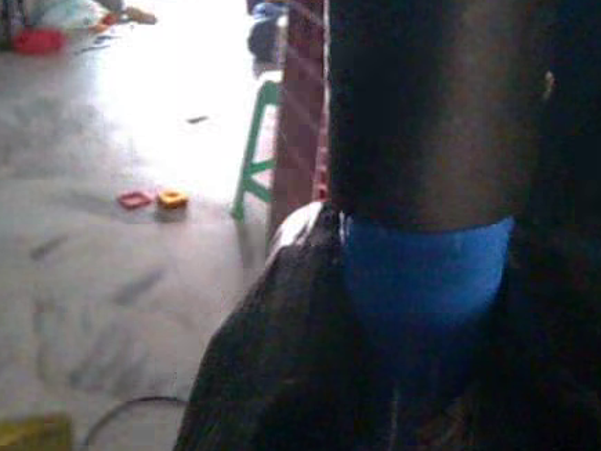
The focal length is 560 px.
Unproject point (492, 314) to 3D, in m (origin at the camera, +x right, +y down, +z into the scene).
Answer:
(0.024, 0.011, 0.069)

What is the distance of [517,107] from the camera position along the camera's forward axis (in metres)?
0.058

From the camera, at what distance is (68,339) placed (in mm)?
1097

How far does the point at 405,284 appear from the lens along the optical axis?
0.063 meters

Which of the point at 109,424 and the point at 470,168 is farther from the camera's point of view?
the point at 109,424

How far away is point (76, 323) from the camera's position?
3.716 ft

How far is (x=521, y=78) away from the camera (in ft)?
0.186

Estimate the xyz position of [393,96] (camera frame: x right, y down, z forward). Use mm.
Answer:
(9, -13, 54)

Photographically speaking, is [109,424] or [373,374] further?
[109,424]

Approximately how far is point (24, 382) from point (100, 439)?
0.185 metres

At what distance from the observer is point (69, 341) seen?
3.588 feet

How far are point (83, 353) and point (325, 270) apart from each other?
43.20 inches

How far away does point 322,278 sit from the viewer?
0.070m

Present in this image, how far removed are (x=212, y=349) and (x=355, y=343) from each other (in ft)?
0.057

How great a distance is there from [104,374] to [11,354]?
0.560 ft

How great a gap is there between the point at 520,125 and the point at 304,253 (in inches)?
1.17

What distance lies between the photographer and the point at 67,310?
1.159m

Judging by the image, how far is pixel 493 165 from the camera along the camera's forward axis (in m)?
0.060

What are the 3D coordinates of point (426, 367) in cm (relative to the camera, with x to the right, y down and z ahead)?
(1.6, 1.8, 7.1)

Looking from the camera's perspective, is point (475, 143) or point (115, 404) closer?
point (475, 143)
